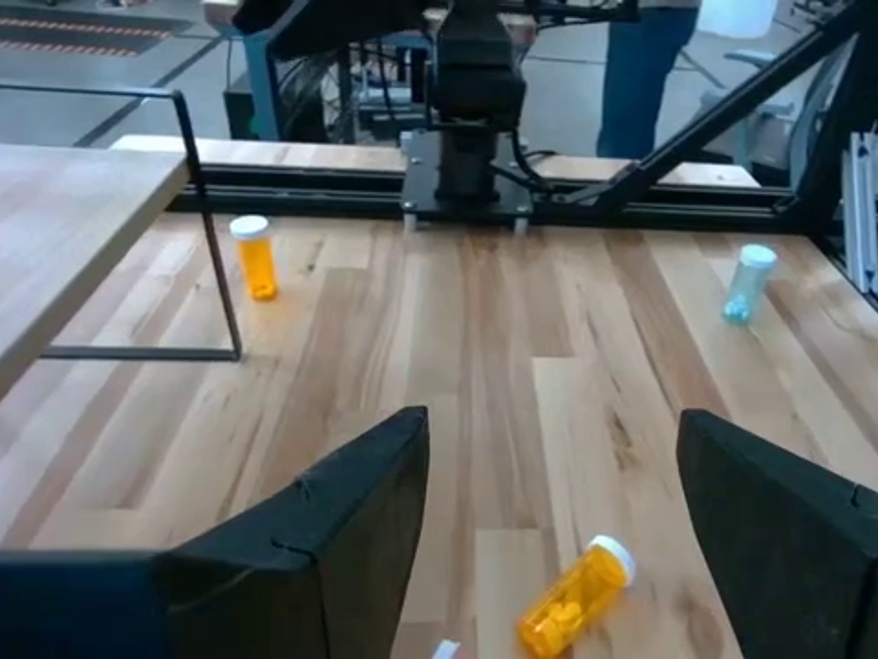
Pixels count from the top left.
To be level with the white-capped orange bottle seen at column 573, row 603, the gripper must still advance 12.6 centimetres.
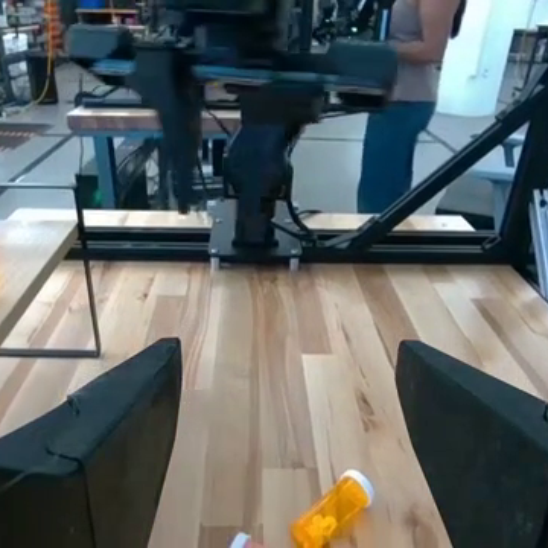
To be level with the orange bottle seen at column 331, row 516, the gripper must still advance 16.5 centimetres.
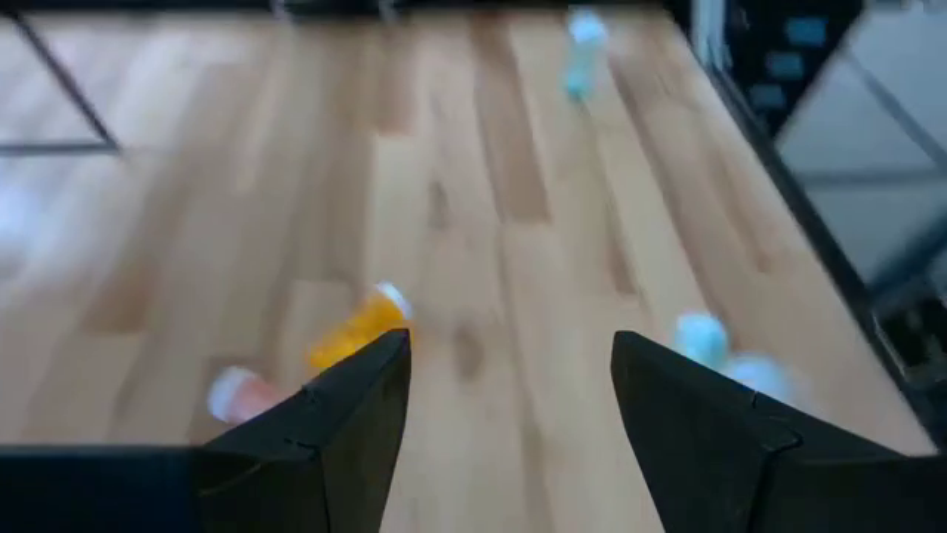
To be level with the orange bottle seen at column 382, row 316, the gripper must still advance 15.5 centimetres.
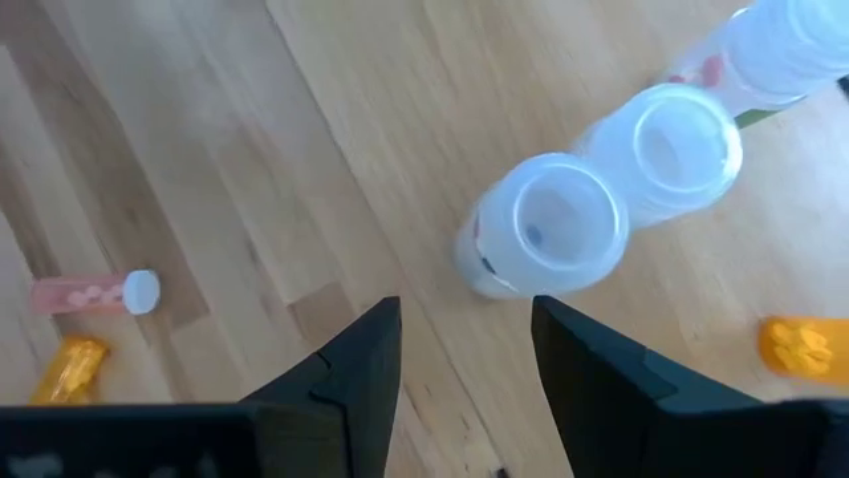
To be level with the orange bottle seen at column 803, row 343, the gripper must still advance 3.0 centimetres.
